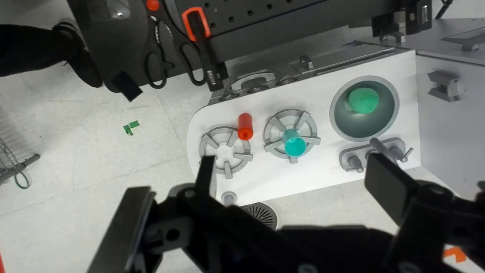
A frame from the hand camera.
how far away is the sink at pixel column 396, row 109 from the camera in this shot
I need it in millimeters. Seen from the camera, the sink at pixel column 396, row 109 lies at a depth of 696 mm.
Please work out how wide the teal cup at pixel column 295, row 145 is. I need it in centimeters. The teal cup at pixel column 295, row 145 measures 4.6 cm across.
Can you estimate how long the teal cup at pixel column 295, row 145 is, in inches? The maximum extent of the teal cup at pixel column 295, row 145 is roughly 2.9 in.
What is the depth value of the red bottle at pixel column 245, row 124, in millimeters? Seen from the camera, the red bottle at pixel column 245, row 124 lies at a depth of 646 mm.
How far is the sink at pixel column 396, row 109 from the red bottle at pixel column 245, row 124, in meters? The 3D distance between the sink at pixel column 396, row 109 and the red bottle at pixel column 245, row 124 comes to 0.383 m.
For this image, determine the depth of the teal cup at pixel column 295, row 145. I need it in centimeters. The depth of the teal cup at pixel column 295, row 145 is 64.7 cm.
